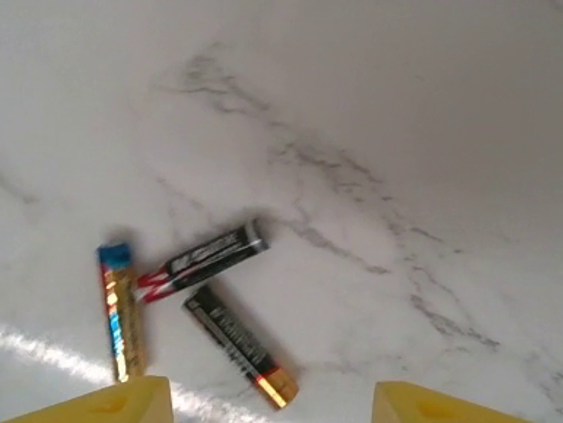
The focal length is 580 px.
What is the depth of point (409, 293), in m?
0.172
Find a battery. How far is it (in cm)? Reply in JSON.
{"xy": [209, 311], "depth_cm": 17.0}
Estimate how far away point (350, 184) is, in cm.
17.1
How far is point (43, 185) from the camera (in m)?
0.180
